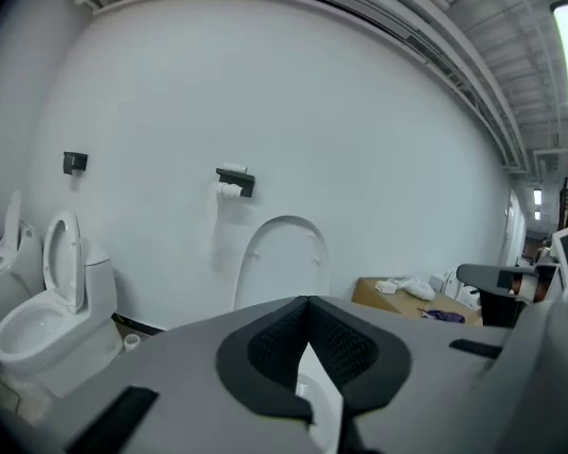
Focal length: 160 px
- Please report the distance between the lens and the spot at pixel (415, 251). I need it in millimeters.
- From the viewpoint of this photo, the spot at pixel (415, 251) is 965 millimeters away.
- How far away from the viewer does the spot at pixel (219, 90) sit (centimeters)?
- In this image, the depth of the spot at pixel (219, 90) is roughly 65.6 centimeters.
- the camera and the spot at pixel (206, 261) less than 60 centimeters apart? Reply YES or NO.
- NO
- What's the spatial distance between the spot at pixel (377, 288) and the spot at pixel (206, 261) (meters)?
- The spot at pixel (377, 288) and the spot at pixel (206, 261) are 0.943 meters apart.
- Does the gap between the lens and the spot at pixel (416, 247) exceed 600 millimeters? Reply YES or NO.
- YES
